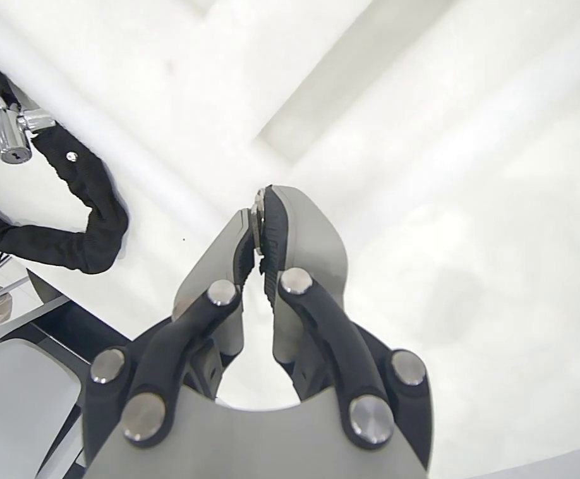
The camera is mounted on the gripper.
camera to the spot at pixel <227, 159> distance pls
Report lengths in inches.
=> 7.9
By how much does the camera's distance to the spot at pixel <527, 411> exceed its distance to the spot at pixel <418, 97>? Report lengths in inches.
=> 4.0
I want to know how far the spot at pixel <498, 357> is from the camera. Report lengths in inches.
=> 9.4
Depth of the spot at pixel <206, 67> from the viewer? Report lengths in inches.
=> 6.7
